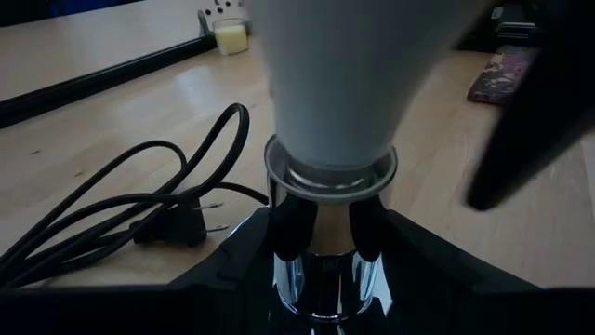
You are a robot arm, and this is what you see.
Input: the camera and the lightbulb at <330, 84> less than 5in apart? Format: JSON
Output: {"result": true}
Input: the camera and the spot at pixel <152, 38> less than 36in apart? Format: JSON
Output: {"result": true}
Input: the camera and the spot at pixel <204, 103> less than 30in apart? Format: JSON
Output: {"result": true}
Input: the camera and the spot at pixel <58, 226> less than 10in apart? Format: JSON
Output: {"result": true}
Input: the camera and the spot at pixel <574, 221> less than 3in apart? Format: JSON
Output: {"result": false}
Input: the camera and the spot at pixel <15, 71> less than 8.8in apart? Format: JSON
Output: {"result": false}
